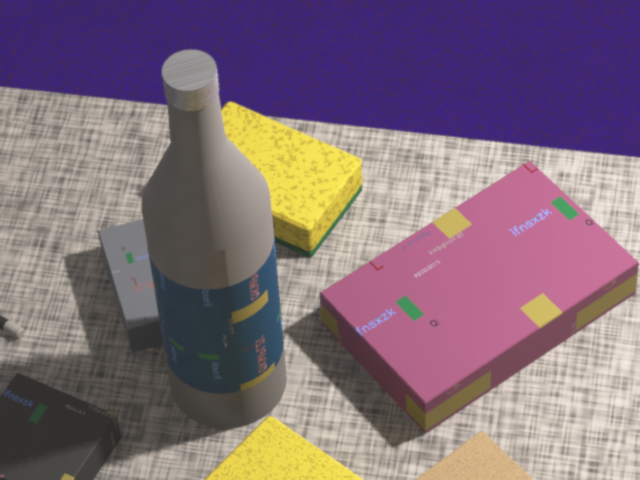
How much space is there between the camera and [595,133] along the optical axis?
2.853 metres

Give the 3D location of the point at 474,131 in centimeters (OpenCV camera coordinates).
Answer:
(18.8, -13.2, 286.2)

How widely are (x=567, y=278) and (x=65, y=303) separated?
1.095 ft

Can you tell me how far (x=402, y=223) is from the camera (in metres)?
1.597

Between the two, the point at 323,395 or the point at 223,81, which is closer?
the point at 323,395

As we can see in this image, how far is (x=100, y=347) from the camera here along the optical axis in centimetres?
154.4

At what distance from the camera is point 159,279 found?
4.596 feet

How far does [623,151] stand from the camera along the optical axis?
2.834 metres

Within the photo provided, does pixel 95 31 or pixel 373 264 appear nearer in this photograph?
pixel 373 264

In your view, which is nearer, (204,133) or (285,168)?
(204,133)

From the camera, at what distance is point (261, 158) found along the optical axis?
5.230 ft

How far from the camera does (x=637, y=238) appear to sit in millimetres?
1581

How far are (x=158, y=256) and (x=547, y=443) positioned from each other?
287 mm

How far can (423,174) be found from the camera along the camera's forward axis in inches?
63.88

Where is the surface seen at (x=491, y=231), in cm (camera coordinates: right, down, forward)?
(11.3, -0.6, 154.5)

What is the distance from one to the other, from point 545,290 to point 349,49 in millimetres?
1469

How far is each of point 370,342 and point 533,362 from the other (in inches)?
4.37

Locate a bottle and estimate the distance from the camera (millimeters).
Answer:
(213, 259), 1360 millimeters
